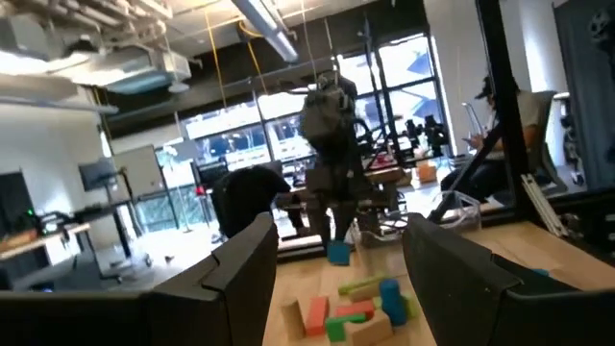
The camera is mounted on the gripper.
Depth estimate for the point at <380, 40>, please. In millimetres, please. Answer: 4024 millimetres
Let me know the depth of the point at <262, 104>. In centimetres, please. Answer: 421.6 centimetres
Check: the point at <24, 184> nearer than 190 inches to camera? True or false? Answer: true
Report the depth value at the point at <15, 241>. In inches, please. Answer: 97.8 inches
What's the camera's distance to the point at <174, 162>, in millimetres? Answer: 4175 millimetres
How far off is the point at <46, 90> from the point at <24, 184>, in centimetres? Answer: 117.0 centimetres
